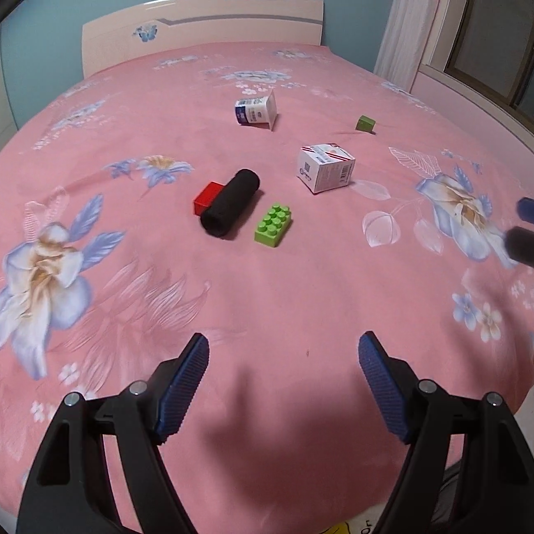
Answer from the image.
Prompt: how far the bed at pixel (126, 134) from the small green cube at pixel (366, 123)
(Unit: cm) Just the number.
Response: 45.7

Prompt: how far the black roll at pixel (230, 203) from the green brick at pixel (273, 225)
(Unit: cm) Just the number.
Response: 4.9

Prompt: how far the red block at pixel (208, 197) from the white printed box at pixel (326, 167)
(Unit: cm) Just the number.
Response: 13.6

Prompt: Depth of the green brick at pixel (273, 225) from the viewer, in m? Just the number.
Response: 0.241

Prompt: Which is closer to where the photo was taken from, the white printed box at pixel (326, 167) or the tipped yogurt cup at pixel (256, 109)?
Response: white printed box

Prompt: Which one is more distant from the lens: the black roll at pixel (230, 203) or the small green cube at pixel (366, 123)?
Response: small green cube

